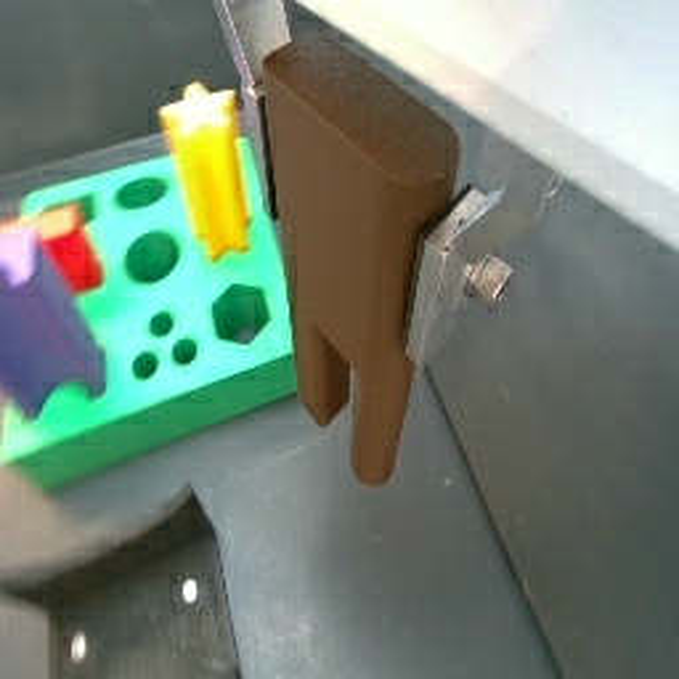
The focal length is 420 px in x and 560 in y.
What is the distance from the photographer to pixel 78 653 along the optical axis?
0.913 feet

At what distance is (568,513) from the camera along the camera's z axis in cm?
28.8

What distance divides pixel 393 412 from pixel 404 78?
37.1 cm

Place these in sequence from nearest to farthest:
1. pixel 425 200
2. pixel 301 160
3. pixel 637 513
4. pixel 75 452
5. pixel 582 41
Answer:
pixel 582 41 → pixel 425 200 → pixel 301 160 → pixel 637 513 → pixel 75 452

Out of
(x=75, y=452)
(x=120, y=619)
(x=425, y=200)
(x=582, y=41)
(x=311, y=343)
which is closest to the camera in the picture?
(x=582, y=41)

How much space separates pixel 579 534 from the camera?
0.925ft

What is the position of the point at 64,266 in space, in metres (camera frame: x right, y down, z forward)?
(-0.225, -0.046, 0.346)

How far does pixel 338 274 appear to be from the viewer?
0.445ft

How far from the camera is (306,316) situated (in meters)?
0.173

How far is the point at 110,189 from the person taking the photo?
0.424 metres

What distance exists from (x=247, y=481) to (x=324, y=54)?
0.279 meters

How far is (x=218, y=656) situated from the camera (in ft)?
0.928

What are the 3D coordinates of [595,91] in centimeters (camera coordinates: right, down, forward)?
(4.0, -2.8, 6.2)

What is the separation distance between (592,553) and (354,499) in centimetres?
17.0

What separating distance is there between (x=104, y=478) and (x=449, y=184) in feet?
1.137

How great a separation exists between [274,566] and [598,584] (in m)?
0.225

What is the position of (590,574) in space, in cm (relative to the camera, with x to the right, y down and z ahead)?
(17.3, 11.8, 27.5)

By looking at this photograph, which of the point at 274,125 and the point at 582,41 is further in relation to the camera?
the point at 274,125

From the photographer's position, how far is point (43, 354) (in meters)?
0.285

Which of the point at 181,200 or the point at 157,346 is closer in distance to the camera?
the point at 157,346

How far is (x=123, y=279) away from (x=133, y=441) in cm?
11.2

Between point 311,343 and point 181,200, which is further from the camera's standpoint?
point 181,200

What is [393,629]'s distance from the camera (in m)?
0.298
